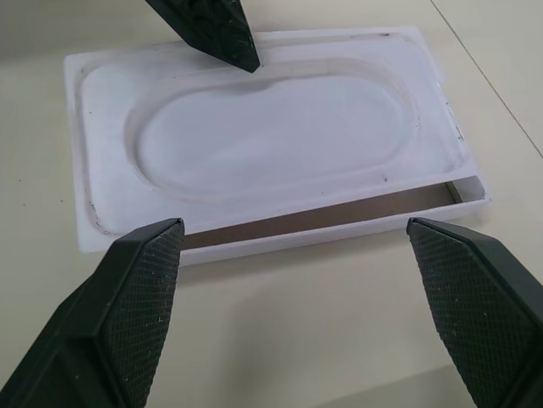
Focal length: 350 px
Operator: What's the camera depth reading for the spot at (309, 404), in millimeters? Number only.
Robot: 132
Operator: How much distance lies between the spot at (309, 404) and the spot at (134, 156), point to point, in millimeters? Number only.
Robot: 124
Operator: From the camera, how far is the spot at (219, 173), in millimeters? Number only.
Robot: 151
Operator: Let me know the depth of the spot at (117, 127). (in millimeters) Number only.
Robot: 149
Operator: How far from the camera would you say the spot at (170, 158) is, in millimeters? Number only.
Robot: 150
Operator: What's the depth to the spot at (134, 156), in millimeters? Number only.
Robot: 147
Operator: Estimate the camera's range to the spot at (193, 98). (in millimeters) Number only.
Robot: 166
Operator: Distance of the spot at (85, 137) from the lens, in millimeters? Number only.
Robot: 146
